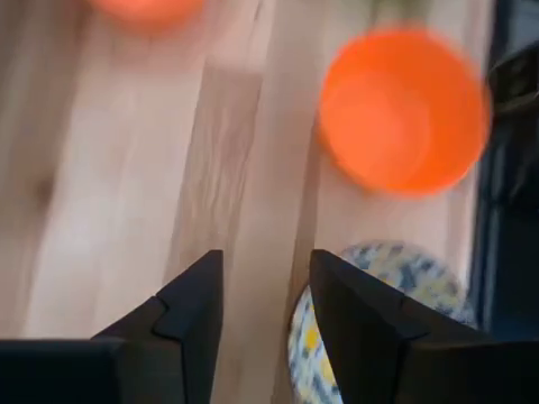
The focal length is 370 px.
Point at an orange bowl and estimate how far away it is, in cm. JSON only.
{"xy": [404, 102], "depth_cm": 28.2}
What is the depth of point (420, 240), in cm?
28.3
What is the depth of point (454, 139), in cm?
26.0
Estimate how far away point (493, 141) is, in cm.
28.7
